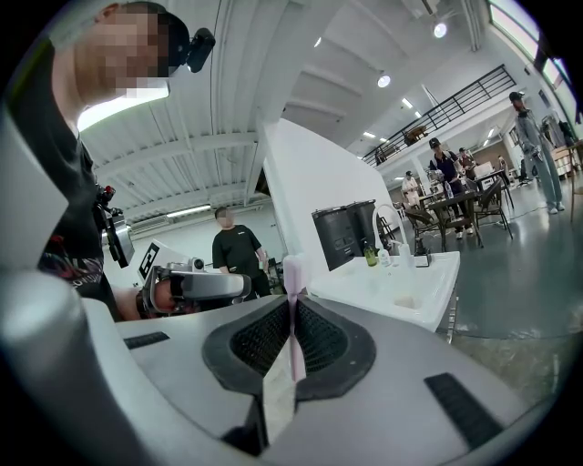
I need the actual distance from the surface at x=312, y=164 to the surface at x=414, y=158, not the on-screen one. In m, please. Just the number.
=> 4.05
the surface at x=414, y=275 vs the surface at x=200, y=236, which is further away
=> surface at x=200, y=236
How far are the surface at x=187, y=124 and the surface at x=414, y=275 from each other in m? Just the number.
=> 2.58
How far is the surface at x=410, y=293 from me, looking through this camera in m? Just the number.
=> 0.39
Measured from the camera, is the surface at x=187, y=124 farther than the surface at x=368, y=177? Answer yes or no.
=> No
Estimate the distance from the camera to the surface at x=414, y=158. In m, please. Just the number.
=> 3.46
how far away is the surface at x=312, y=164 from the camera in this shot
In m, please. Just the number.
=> 2.39
